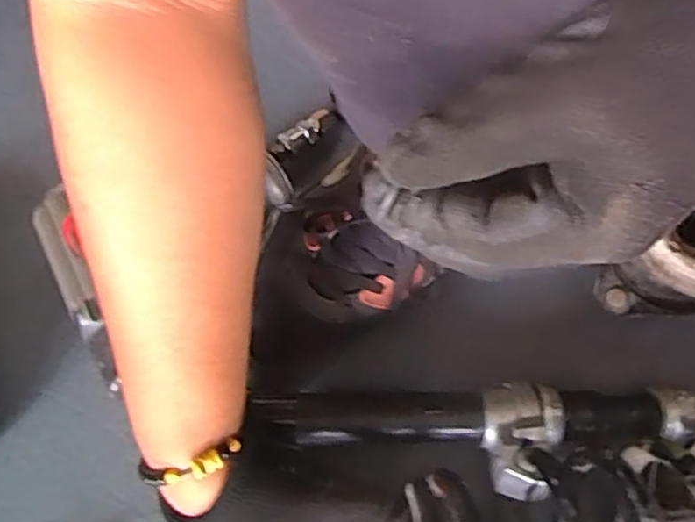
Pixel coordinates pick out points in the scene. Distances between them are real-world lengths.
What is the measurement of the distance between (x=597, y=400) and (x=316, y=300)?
0.195 metres

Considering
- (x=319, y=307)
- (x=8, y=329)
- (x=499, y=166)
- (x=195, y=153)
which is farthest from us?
(x=8, y=329)

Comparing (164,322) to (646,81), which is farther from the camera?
(164,322)

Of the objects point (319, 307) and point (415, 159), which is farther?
point (319, 307)

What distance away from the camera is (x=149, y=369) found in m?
0.317

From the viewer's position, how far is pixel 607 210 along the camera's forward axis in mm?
187

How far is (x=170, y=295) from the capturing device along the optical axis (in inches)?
12.04

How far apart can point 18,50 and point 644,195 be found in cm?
63.2

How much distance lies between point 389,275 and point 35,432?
0.270m

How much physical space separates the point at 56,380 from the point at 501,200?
1.275 feet

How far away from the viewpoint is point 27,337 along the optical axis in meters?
0.484

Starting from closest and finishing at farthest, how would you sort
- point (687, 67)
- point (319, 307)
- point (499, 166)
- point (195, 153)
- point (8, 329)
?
point (687, 67) < point (499, 166) < point (195, 153) < point (319, 307) < point (8, 329)

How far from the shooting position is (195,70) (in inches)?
11.43

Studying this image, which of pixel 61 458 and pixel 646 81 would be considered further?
pixel 61 458

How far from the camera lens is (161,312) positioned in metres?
0.308

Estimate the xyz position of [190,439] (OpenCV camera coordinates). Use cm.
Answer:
(-7.6, 8.7, 32.5)

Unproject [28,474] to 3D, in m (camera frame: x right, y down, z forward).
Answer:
(-0.215, 0.143, 0.456)

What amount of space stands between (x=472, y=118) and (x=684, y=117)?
0.057 m

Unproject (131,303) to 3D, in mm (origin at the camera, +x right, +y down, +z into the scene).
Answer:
(-101, 20, 310)

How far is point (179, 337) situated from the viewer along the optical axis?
1.021 ft

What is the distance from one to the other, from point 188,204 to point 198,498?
5.76 inches

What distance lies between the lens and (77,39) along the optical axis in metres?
0.270

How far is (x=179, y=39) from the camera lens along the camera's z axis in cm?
28.5
